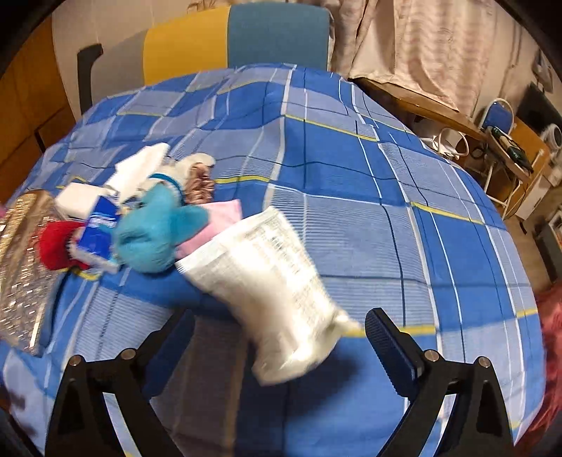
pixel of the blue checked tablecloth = (351, 225)
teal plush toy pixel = (154, 231)
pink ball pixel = can't see any pink ball
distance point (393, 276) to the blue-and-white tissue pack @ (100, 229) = 0.292 m
